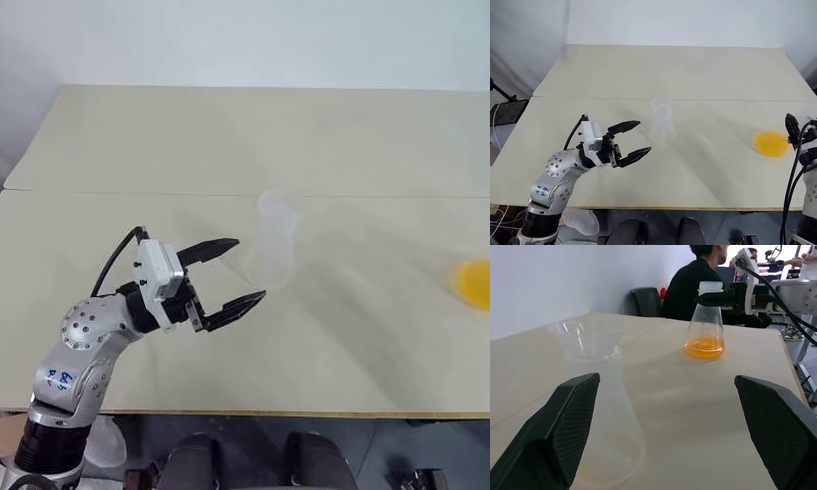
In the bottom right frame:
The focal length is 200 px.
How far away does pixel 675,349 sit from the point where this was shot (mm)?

Its depth is about 497 mm.

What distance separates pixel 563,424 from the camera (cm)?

Estimated at 6 cm.

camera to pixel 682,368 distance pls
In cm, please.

Depth: 41 cm.

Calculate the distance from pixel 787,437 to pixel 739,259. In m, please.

Estimated: 0.33 m.

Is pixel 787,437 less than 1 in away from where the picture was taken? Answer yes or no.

No

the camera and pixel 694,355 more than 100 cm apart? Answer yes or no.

No

